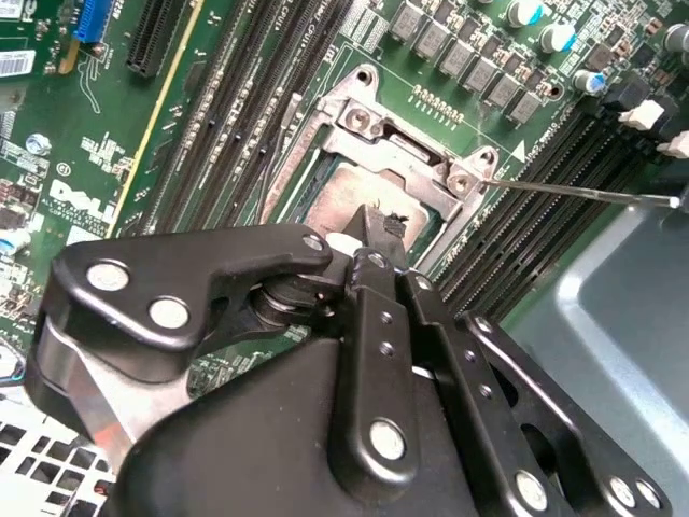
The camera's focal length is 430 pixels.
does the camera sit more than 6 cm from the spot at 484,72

Yep.

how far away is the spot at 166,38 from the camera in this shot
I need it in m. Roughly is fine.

Approximately 0.14 m.

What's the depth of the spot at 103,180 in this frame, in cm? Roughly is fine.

Approximately 17 cm.

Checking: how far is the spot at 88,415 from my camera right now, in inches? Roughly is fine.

Approximately 3 in.

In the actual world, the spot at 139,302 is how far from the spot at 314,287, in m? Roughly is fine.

Approximately 0.05 m.

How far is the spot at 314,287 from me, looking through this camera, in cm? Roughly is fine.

Approximately 11 cm.

